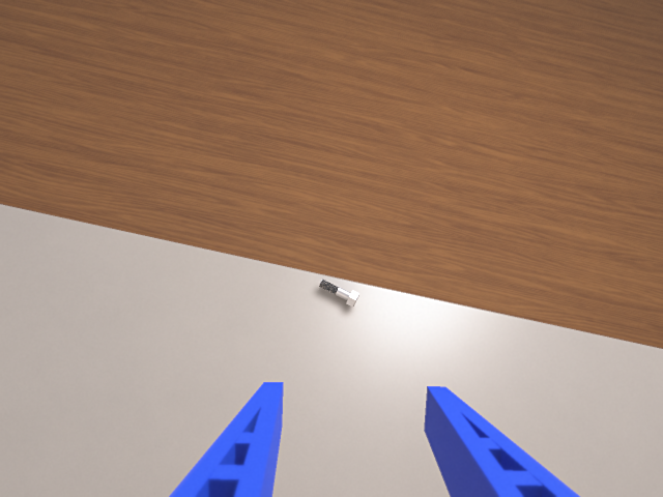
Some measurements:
> Does the camera see the bolt at x=341, y=292 from a shorter distance than pixel x=394, y=105?
Yes
> Does the camera see pixel x=143, y=37 from a shorter distance than pixel x=286, y=187?
No
> Does the camera see pixel x=5, y=421 from a shorter distance than pixel x=447, y=20?
Yes
> If I'm looking through this camera, how far away is pixel x=454, y=221?
Approx. 1.31 m
> In this picture, how far from the camera is pixel x=154, y=146?
Approx. 1.29 m
> How far is it from pixel x=447, y=20 over to the bolt at x=341, y=292?
Approx. 2.04 m
